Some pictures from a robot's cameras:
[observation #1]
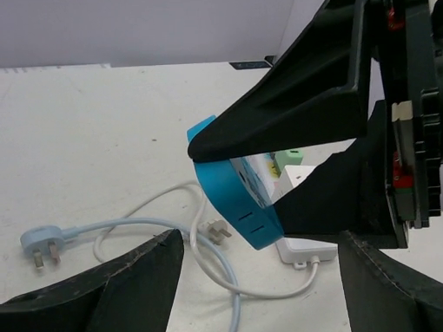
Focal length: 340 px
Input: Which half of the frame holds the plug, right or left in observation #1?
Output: left
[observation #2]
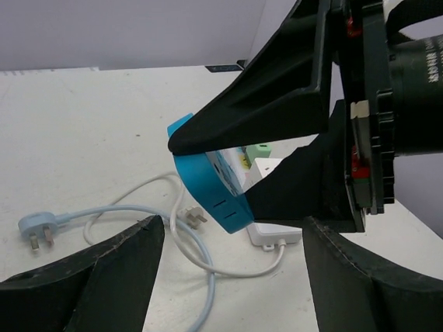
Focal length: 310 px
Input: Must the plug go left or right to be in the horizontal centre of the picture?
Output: right
